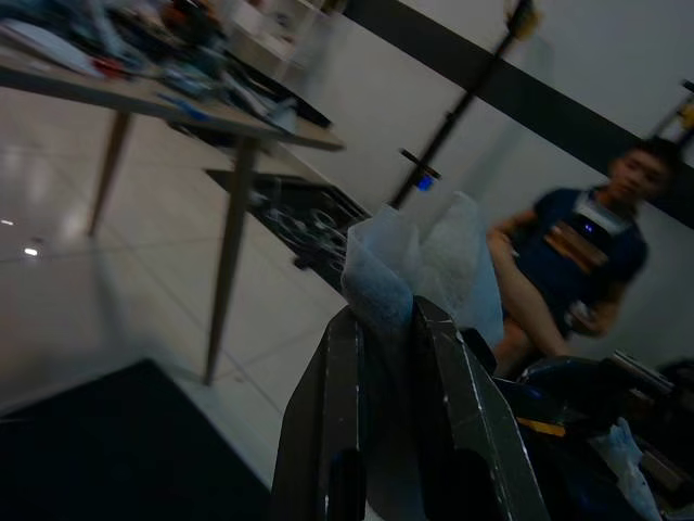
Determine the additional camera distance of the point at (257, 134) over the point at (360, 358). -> 28 inches
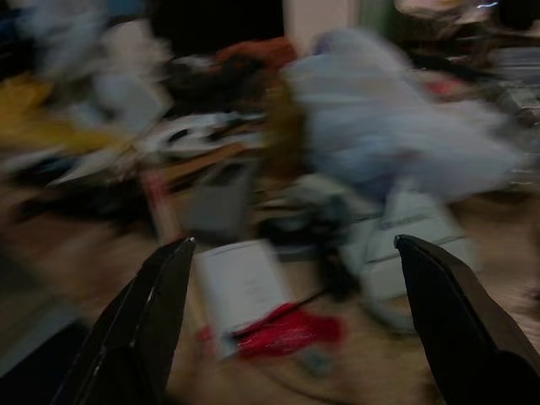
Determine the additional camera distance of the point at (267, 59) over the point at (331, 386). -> 13 inches
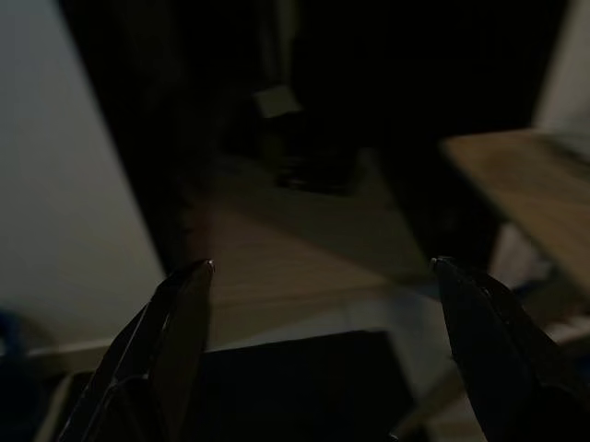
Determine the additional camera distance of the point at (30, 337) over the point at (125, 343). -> 34 inches
